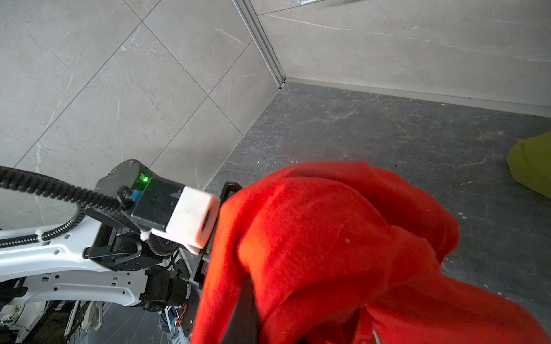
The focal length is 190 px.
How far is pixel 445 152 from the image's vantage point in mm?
382

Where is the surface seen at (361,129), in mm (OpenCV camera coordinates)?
(252, -103, 504)

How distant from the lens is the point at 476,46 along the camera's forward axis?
0.347m

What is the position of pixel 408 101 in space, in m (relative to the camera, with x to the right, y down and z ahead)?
(0.348, -0.160, 0.469)

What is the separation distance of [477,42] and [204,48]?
0.671 meters

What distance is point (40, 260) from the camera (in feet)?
0.785

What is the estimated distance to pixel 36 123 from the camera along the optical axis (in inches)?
19.21

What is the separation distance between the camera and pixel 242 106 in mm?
800

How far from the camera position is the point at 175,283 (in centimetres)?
52.4

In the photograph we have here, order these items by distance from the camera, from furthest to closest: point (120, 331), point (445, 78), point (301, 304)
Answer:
point (120, 331), point (445, 78), point (301, 304)

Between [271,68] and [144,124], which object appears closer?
[144,124]

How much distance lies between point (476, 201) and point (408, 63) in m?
0.308

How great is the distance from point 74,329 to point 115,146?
69.5 cm

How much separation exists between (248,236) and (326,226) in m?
0.033

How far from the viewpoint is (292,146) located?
23.95 inches

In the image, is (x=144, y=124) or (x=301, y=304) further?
(x=144, y=124)

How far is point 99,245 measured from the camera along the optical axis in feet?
0.775
